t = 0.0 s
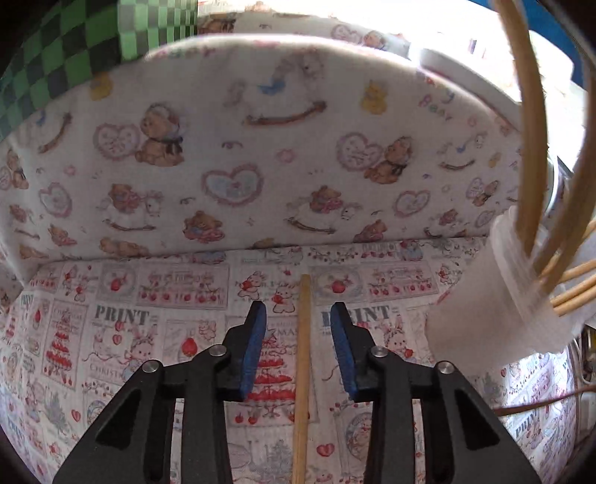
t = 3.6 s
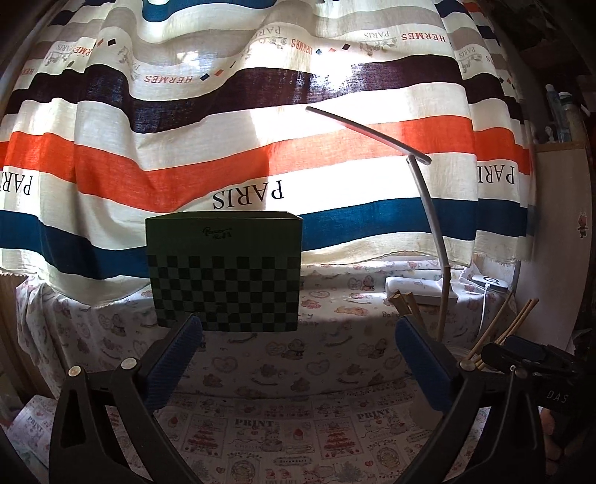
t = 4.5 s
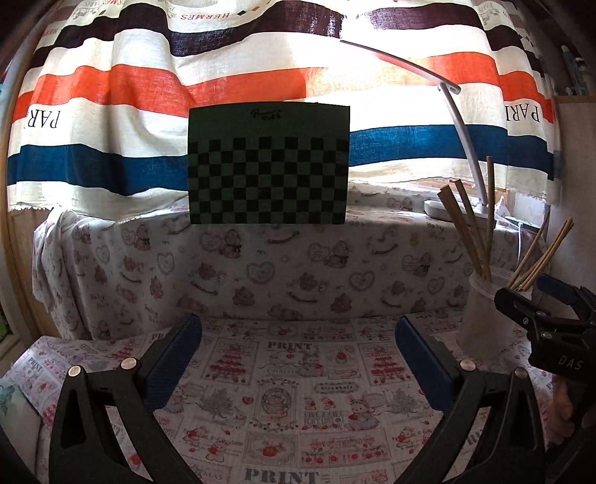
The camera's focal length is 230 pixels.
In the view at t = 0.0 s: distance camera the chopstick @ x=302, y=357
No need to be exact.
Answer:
I'd say 13 cm.
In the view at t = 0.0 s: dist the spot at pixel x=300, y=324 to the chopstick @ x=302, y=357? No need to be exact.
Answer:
About 2 cm, straight-line.
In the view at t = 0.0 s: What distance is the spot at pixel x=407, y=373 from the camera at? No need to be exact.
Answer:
Its depth is about 6 cm.
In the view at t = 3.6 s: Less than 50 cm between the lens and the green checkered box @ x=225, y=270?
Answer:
yes
